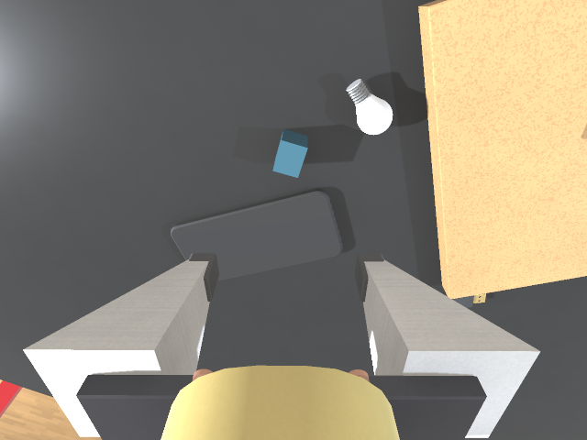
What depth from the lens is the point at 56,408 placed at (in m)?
1.735

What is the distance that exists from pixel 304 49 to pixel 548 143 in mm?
176

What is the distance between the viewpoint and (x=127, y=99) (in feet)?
0.783

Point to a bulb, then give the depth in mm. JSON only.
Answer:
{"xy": [370, 109], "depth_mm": 216}

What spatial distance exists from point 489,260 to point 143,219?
11.89 inches

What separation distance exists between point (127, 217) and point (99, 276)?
0.284 ft

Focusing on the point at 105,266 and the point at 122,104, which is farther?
the point at 105,266

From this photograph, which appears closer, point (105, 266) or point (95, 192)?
point (95, 192)

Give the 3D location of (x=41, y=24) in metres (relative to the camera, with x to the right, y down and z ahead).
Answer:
(-0.163, -0.127, 0.214)

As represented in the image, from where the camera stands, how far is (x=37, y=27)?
8.48 inches

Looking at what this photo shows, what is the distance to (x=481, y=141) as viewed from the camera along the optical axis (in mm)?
225

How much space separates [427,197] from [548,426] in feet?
1.436

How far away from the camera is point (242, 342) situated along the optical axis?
38.6 cm

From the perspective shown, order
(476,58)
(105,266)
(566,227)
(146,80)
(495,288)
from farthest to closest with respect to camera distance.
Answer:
(105,266) → (495,288) → (566,227) → (146,80) → (476,58)

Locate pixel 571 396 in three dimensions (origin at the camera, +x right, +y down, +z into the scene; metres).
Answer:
(0.354, 0.225, 0.422)

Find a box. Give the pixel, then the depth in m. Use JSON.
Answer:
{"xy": [507, 140], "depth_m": 0.224}

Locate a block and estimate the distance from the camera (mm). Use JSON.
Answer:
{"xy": [291, 153], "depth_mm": 231}

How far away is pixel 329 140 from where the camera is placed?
0.250 m

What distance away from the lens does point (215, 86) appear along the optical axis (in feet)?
0.760

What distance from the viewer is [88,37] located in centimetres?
21.8

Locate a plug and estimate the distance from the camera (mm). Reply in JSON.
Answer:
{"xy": [470, 300], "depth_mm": 324}
